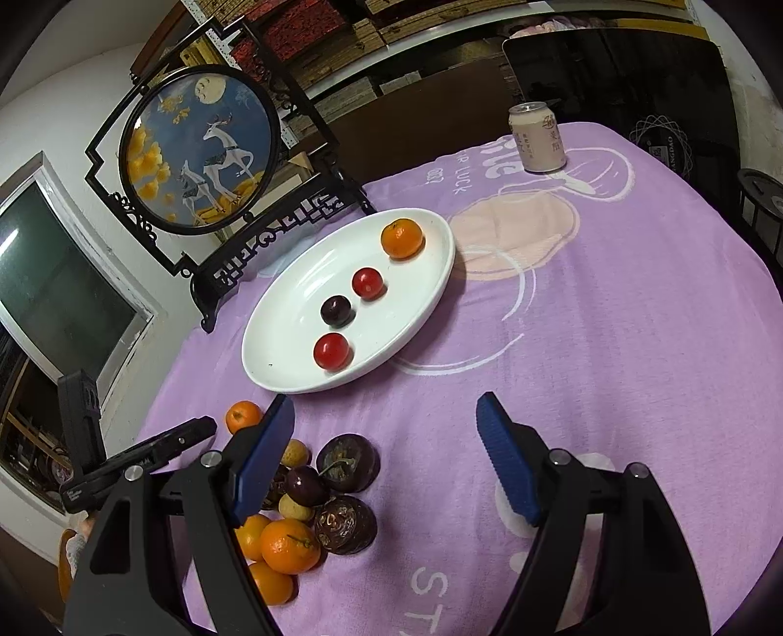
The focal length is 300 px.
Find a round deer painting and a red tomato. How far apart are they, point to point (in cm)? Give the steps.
Round deer painting: pixel (202, 138), depth ≈ 35.9 cm
Red tomato: pixel (333, 350), depth ≈ 24.5 cm
Gap across the image ≈ 41.5 cm
Depth gap = 35.9 − 24.5 = 11.4 cm
Straight-line distance = √(gap across the image² + depth gap²) = √(41.5² + 11.4²) = 43.0 cm
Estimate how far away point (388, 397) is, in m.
0.22
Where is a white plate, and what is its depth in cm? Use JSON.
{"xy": [284, 329], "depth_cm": 34.9}
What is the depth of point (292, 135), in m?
1.05
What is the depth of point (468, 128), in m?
0.88
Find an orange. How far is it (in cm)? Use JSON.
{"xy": [289, 544], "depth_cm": 13.9}
